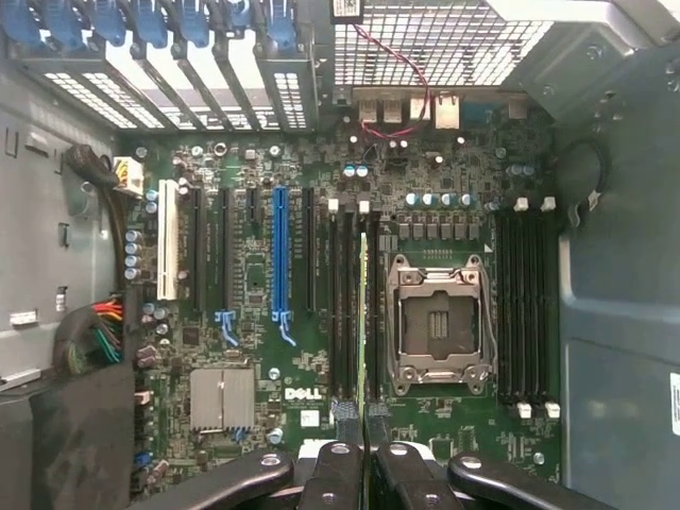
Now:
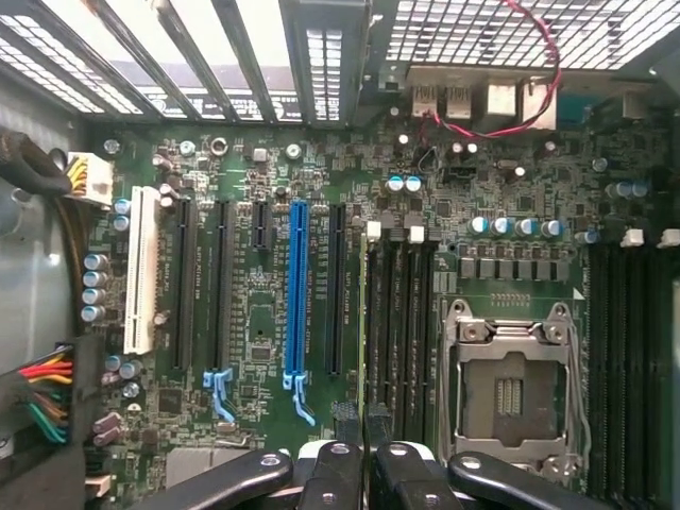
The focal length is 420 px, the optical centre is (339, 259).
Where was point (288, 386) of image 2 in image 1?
[275, 319]
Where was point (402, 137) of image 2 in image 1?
[352, 138]
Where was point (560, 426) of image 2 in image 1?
[476, 344]
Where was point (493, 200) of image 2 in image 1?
[423, 181]
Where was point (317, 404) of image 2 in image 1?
[297, 332]
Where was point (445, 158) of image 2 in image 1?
[386, 152]
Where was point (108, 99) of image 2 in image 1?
[141, 118]
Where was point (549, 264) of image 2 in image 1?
[465, 226]
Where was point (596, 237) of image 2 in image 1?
[498, 205]
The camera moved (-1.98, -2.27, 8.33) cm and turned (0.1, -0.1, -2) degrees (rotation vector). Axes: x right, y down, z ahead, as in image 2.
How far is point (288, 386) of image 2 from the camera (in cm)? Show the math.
Same point in image 1: (275, 319)
Lens distortion: small
Corrected for the turn = (275, 319) rotated by (-0.1, 0.1, 2) degrees = (274, 317)
Parallax in y = 317 - 386 = -69 px
Pixels from centre = 317 - 259 = 58 px
Depth = (focal length * move down - pixels from centre * move ahead) / parallax = (420 * (-2.27) - 58 * 8.33) / (-69) = (-953.4 - 483.14) / (-69) = -1436.54 / (-69) = 20.8 cm
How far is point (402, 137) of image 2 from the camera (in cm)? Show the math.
Same point in image 1: (352, 138)
Lens distortion: small
Corrected for the turn = (352, 138) rotated by (-0.1, 0.1, 2) degrees = (357, 139)
Parallax in x = 357 - 402 = -45 px
Pixels from centre = 357 - 339 = 18 px
Depth = (focal length * move right - pixels from centre * move ahead) / parallax = (420 * (-1.98) - 18 * 8.33) / (-45) = (-831.6 - 149.94) / (-45) = -981.54 / (-45) = 21.8 cm
